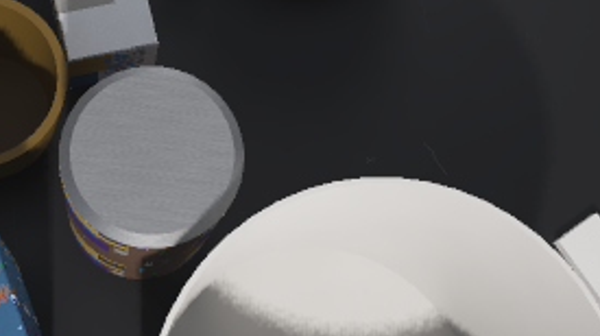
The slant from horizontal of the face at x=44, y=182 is 0°.
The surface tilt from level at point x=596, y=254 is 0°.
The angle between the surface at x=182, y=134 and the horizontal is 0°.
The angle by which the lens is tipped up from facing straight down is 15°.
